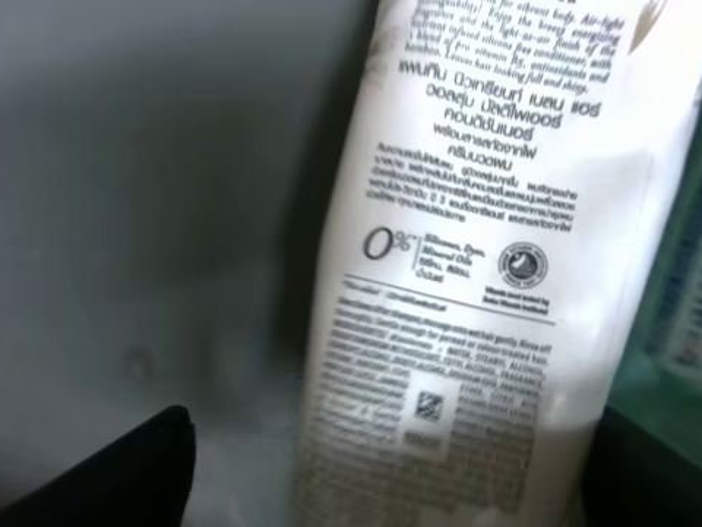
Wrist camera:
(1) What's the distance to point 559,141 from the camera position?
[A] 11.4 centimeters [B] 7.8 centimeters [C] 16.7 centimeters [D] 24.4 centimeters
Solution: [B]
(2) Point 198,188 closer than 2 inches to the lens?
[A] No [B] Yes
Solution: [A]
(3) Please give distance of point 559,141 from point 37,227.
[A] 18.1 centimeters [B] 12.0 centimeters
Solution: [B]
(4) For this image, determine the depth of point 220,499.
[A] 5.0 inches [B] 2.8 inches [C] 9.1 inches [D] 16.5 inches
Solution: [A]
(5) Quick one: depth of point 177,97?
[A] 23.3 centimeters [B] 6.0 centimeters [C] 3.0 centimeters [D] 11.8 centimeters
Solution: [D]
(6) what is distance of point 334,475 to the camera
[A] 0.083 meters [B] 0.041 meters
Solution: [A]
